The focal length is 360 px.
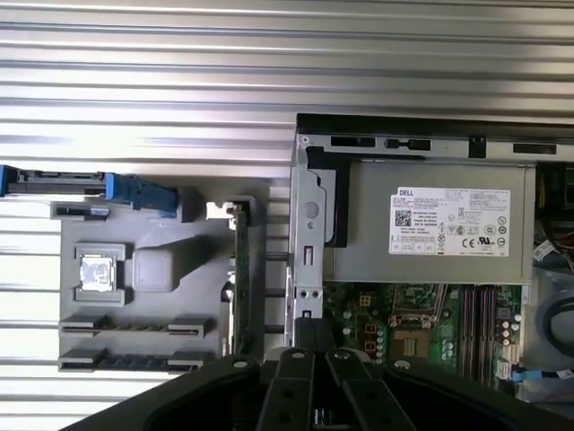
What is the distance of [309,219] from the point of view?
0.683 feet

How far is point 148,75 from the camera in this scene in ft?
1.236

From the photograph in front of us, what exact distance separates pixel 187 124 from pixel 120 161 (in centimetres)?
8.2

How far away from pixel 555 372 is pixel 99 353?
0.485 metres

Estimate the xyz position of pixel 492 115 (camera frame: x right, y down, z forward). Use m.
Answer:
(0.221, -0.113, 0.379)

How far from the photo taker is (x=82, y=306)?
1.211 ft

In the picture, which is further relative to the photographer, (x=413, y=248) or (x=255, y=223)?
(x=255, y=223)

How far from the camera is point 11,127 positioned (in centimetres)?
37.8

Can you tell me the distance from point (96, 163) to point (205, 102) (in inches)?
5.30

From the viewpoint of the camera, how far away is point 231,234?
373 millimetres

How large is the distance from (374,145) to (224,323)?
0.628ft

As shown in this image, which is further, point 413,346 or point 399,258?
point 413,346

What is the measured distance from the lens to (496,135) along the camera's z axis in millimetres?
214

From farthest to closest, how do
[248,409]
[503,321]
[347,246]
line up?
[503,321] > [347,246] > [248,409]

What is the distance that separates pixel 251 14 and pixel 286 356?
1.225 feet

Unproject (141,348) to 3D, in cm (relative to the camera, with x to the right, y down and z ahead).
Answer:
(-15.5, 13.6, 37.2)

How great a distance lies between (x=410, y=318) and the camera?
36.2 cm

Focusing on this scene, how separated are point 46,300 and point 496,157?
1.445ft

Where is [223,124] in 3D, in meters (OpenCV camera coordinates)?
(-0.068, -0.102, 0.378)

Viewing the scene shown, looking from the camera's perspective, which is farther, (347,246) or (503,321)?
(503,321)

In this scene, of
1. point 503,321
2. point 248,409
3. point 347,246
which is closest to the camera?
point 248,409

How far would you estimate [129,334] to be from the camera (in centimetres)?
37.2

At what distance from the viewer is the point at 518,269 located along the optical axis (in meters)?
0.226
